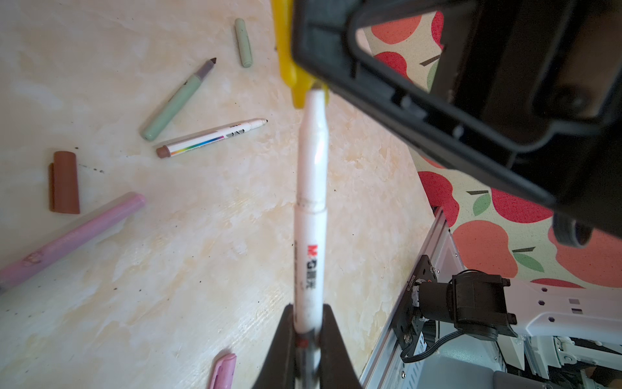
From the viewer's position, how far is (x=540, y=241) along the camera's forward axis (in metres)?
0.532

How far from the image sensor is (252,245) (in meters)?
0.239

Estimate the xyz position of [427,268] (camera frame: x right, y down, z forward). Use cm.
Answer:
(26.9, 16.2, 48.2)

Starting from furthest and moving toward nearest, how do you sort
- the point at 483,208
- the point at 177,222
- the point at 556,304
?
the point at 483,208
the point at 556,304
the point at 177,222

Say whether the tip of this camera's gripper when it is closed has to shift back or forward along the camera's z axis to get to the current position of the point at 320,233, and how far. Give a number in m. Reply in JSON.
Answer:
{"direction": "back", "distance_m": 0.028}

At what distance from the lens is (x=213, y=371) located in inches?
7.51

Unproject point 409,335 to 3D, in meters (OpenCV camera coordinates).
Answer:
(0.180, 0.236, 0.378)

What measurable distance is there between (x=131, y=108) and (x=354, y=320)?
1.164 feet

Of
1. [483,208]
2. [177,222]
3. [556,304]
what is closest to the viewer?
[177,222]

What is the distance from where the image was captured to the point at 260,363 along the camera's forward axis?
0.718 feet

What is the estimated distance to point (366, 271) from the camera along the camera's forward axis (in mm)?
356

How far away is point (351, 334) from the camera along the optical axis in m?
0.307

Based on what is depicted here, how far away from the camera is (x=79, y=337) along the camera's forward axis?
0.146m

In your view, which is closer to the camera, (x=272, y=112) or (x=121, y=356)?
(x=121, y=356)

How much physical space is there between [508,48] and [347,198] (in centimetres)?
30.9

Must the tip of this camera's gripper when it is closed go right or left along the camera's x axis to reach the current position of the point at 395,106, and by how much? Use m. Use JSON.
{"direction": "right", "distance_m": 0.024}

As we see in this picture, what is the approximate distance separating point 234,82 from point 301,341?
0.272 metres

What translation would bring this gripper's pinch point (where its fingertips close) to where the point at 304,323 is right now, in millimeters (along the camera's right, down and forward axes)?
(0, -8, -20)

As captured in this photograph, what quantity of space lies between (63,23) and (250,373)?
12.77 inches

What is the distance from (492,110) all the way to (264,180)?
9.00 inches

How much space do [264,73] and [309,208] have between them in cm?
29.3

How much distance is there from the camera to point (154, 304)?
17.4cm

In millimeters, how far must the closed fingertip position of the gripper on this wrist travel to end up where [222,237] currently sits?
151

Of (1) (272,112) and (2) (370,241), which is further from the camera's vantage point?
(2) (370,241)

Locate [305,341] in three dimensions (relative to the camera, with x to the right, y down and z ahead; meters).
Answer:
(0.000, 0.049, 0.075)

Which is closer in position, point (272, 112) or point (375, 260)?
point (272, 112)

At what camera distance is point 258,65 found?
0.977 ft
